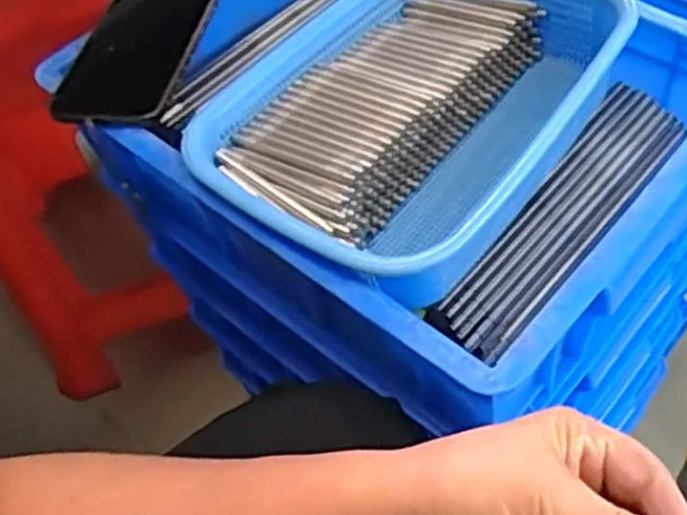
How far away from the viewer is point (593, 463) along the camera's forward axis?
30.1cm

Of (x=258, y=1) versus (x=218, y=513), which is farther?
(x=258, y=1)

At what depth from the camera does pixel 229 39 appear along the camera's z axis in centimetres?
64.9

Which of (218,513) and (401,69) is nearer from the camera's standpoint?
(218,513)

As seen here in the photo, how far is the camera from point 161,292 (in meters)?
0.886

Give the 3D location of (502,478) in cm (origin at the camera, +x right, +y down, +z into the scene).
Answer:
(6.3, 8.7, 29.1)

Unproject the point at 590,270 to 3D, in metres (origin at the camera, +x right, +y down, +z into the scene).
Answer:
(0.132, 0.007, 0.384)

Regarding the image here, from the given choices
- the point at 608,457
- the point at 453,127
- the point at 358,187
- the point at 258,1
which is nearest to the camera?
the point at 608,457

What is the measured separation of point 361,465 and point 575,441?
9.1cm

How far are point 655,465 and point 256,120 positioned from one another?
1.077 ft

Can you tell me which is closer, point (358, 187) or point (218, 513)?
point (218, 513)

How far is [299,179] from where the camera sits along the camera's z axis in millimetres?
470

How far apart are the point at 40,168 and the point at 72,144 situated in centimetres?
6.4

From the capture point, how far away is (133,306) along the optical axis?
2.926ft

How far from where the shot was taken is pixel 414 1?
57.7cm

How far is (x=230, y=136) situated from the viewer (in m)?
0.495

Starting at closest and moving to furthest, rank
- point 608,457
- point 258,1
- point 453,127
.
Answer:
point 608,457
point 453,127
point 258,1

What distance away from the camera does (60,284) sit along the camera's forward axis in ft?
2.833

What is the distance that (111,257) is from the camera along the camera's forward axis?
120.8cm

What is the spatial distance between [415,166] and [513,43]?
13.0cm

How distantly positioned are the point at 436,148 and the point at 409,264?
162 mm

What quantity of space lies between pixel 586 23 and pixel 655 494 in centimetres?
35.9

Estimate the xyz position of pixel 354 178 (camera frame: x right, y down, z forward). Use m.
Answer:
(0.009, -0.049, 0.467)
